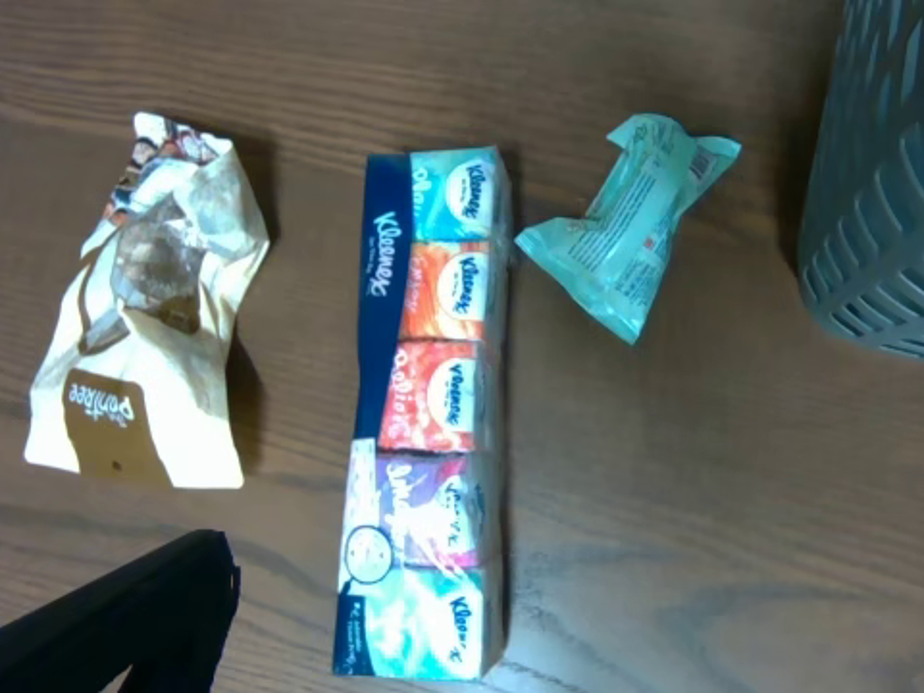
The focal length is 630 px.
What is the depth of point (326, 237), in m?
0.39
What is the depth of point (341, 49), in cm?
41.6
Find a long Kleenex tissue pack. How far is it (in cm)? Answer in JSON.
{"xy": [418, 615], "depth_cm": 29.1}
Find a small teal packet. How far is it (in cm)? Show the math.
Position in the image: (601, 251)
Opposite edges: (572, 296), (669, 119)
Size in the image = sqrt((669 - 572)**2 + (296 - 119)**2) = 202 px
Physical size ~ 11.1 cm
Depth = focal length * physical size / size in the image = 630 * 11.1 / 202 = 34.6 cm
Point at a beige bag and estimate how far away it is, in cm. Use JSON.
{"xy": [128, 387], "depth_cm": 33.5}
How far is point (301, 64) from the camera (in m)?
0.42
